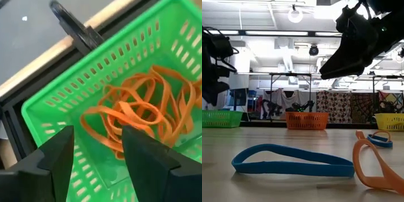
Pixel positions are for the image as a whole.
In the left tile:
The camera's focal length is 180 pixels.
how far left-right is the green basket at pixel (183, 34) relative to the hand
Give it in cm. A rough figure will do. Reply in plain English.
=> In the left-right direction, the green basket at pixel (183, 34) is displaced from the claw by 7cm right.
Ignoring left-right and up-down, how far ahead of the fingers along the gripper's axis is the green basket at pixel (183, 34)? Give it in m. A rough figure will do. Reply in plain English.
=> Counting only the direction the gripper points, the green basket at pixel (183, 34) is ahead of the jaw tips by 0.05m.
